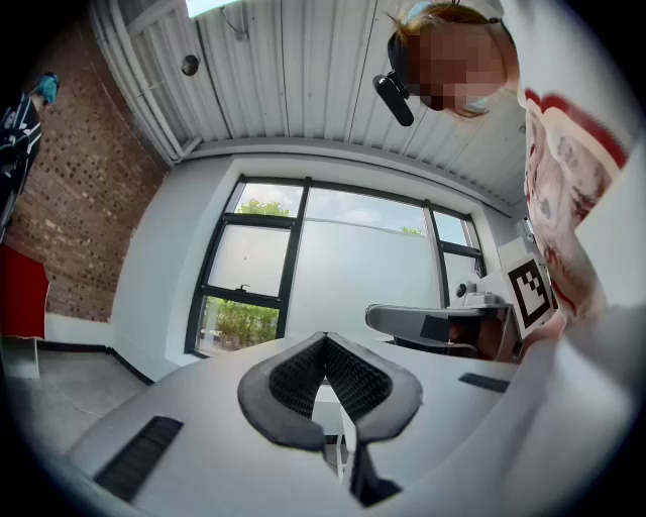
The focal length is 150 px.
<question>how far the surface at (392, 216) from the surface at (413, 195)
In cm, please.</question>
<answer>~58.7 centimetres</answer>
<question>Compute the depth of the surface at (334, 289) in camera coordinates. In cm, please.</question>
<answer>Approximately 146.7 centimetres.</answer>
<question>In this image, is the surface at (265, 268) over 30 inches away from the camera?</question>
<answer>yes</answer>
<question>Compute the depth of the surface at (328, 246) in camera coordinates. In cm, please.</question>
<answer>Approximately 162.6 centimetres.</answer>
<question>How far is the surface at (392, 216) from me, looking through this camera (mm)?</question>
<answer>It's about 1892 millimetres away.</answer>
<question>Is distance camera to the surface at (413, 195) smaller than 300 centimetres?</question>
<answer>yes</answer>
